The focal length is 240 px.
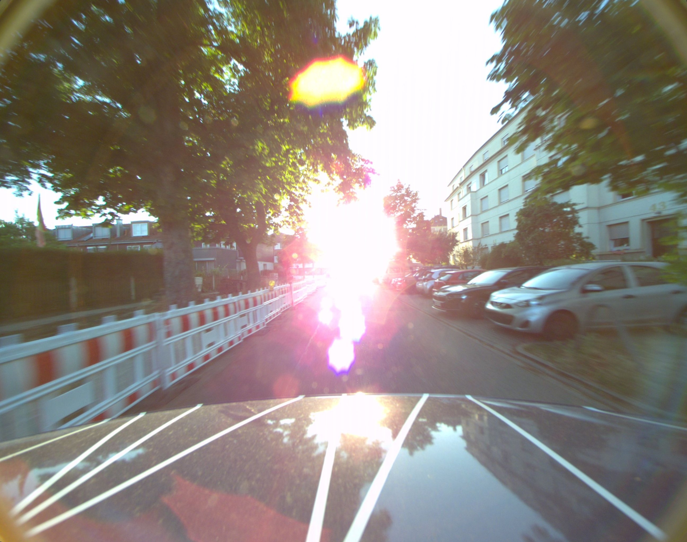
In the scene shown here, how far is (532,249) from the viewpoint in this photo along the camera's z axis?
1555 cm

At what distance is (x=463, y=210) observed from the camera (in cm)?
3319

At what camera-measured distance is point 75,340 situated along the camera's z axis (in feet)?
16.6

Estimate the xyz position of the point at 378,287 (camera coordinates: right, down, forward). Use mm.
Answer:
(3334, 1355, 23819)

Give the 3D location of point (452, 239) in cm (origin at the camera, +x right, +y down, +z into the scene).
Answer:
(1396, -448, 3131)

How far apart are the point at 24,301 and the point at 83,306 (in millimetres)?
1685

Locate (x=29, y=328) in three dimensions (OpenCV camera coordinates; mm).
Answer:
(-8008, 1385, 6119)

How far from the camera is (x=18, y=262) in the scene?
717 cm

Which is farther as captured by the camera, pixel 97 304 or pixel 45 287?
pixel 97 304

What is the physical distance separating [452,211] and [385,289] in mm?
26910

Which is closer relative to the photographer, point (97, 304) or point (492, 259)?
point (97, 304)

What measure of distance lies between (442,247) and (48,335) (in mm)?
31495

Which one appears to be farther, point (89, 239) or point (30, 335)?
point (89, 239)

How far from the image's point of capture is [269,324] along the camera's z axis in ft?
24.2

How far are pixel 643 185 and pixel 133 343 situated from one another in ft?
28.1

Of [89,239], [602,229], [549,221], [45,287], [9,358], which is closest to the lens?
[9,358]

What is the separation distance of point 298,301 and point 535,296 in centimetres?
917

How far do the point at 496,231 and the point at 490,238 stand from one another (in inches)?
50.3

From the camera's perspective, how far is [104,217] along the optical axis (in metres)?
9.84

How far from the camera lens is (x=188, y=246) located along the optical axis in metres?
7.02

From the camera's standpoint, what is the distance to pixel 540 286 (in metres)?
5.86

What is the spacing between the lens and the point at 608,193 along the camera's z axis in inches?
186

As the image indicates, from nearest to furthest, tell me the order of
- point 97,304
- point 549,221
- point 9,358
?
point 9,358, point 97,304, point 549,221
